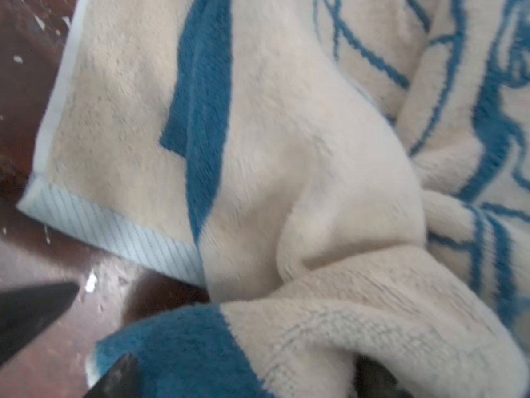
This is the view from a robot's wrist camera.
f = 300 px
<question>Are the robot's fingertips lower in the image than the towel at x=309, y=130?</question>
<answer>Yes.</answer>
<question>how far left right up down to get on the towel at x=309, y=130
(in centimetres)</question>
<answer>It needs 2.3 centimeters to the right and 6.1 centimeters up.</answer>
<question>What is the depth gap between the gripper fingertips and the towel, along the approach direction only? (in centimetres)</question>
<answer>About 3.5 centimeters.</answer>
